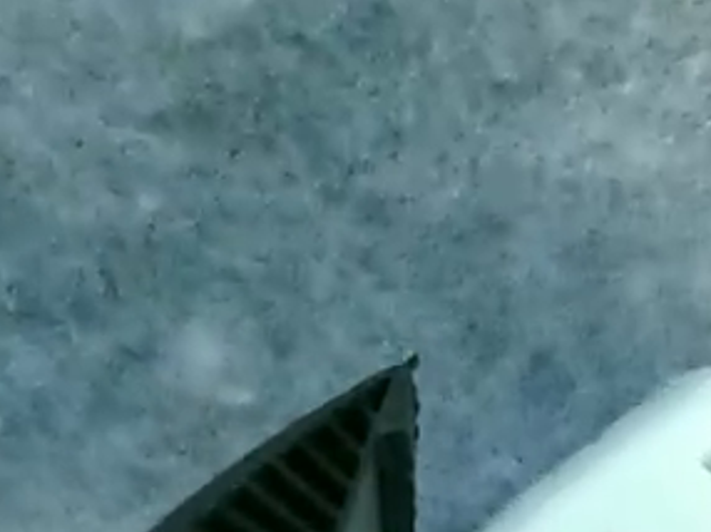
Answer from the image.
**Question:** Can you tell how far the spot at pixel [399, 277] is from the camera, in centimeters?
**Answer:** 19.1 centimeters

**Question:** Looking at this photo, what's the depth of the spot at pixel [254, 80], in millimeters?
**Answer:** 209 millimeters

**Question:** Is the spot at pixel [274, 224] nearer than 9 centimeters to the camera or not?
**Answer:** nope

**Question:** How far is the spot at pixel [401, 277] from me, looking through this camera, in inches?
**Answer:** 7.5 inches

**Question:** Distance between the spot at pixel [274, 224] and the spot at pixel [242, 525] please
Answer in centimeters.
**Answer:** 10.0 centimeters

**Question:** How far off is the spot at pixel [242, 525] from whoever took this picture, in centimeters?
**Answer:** 10.7 centimeters

